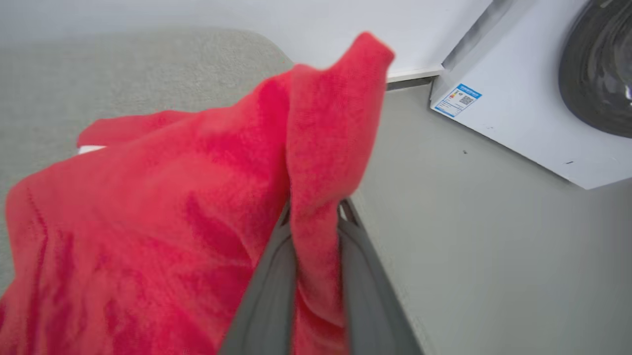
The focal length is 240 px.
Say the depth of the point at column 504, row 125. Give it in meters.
0.76 meters

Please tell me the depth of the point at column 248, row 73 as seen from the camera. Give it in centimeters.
25 centimeters

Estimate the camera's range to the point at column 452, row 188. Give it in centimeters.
70 centimeters

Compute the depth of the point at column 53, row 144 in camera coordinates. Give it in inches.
6 inches

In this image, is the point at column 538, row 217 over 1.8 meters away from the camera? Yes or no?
No

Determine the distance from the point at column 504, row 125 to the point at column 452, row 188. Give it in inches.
11 inches

